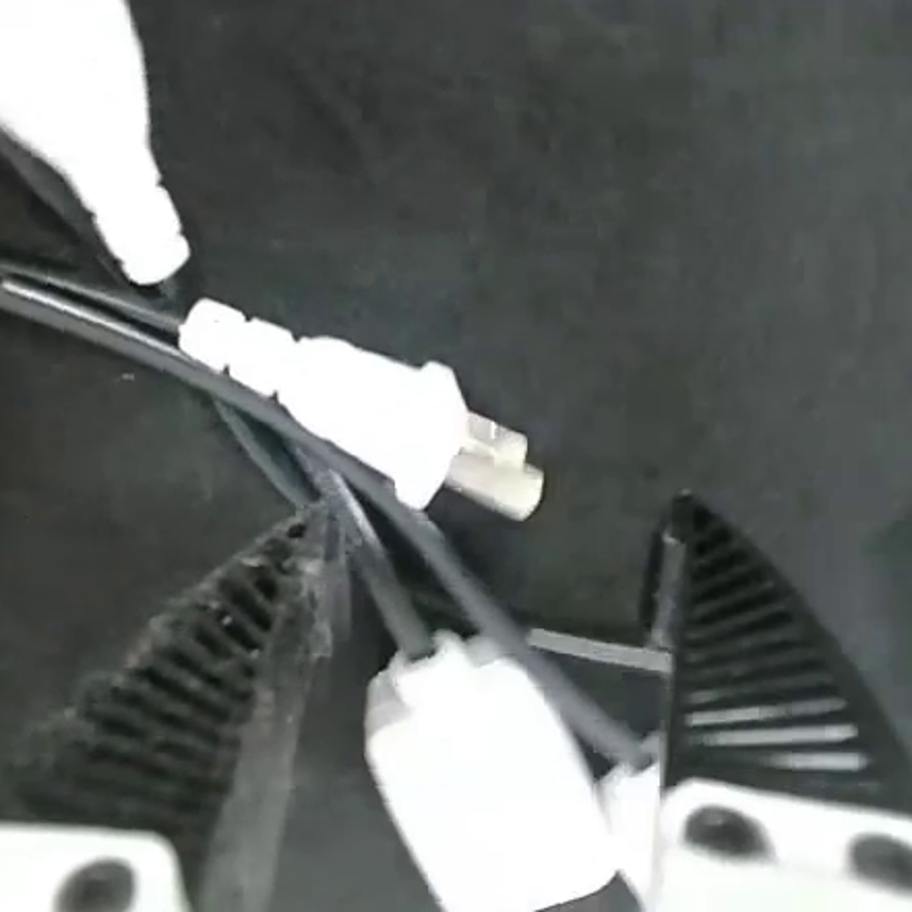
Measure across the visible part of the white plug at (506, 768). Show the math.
Real span ≈ 3.5 cm
Edge pixels: (393, 823), (574, 736)
Span in pixels = √((574 - 393)² + (823 - 736)²) = 201 px
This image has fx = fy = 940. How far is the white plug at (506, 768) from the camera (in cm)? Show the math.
Distance = focal length × real span / span in pixels = 940 × 3.5 / 201 = 16.4 cm
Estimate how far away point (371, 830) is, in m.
0.189
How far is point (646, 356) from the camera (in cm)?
15.2
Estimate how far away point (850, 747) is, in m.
0.086
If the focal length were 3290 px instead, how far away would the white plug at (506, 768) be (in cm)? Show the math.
Distance = focal length × real span / span in pixels = 3290 × 3.5 / 201 = 57.3 cm
